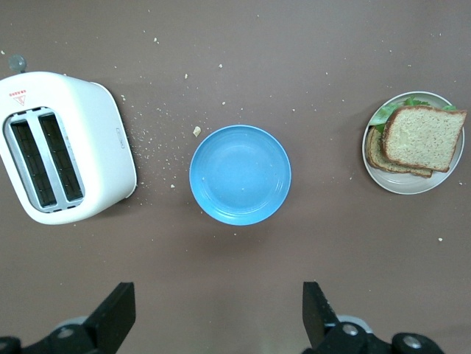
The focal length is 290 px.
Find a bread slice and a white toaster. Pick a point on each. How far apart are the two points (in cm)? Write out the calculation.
Bread slice: at (421, 134), depth ~ 50.2 cm
White toaster: at (66, 151), depth ~ 43.1 cm
Difference in the image plane ~ 58.8 cm
Depth difference = 50.2 - 43.1 = 7.1 cm
Distance = sqrt(difference in the image plane**2 + depth difference**2) = sqrt(58.8**2 + 7.1**2) = 59.2 cm
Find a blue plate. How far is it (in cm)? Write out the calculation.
Location: (239, 167)
Edges: (204, 139), (275, 210)
Span in pixels = sqrt((275 - 204)**2 + (210 - 139)**2) = 100 px
Physical span ~ 19.6 cm
Depth = focal length * physical span / span in pixels = 290 * 19.6 / 100 = 56.8 cm
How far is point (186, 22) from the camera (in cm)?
52.5
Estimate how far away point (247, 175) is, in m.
0.573
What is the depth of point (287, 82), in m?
0.545
